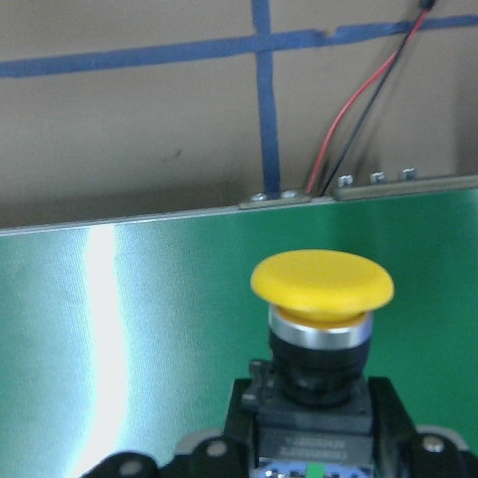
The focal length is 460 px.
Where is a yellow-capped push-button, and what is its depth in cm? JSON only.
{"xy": [322, 289], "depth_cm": 13.4}
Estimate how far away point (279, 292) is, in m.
0.135
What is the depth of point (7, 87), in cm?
27.8
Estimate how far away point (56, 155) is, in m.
0.284
